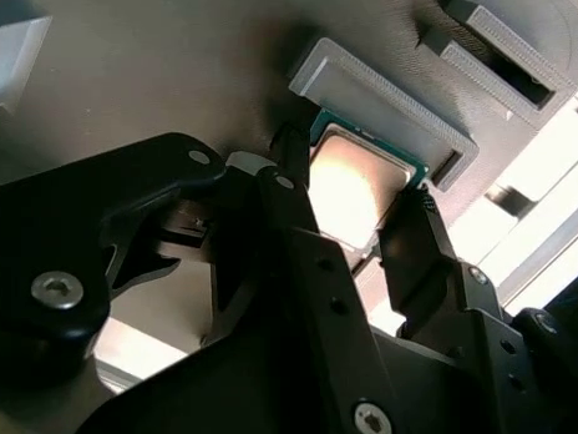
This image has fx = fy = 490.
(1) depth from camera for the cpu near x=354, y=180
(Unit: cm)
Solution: Its depth is about 14.7 centimetres.
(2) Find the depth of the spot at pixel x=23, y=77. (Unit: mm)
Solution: I'd say 152 millimetres.
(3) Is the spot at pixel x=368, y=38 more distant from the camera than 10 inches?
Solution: nope
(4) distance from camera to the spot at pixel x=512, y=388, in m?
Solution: It's 0.081 metres away.
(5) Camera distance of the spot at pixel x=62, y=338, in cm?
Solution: Approximately 6.4 centimetres.
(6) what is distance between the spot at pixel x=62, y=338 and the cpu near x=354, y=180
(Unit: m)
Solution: Best guess: 0.100 metres.
